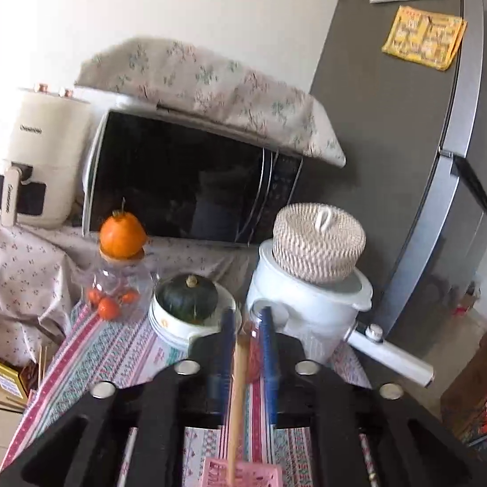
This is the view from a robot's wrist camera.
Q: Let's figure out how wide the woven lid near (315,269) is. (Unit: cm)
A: 15.2 centimetres
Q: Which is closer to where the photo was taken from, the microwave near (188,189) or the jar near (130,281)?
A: The jar
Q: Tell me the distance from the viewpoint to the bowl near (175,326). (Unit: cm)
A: 41.7 centimetres
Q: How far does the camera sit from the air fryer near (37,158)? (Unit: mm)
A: 401 millimetres
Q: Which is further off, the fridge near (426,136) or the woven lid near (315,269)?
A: The fridge
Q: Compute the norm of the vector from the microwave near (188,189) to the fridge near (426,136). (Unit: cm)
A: 56.9 centimetres
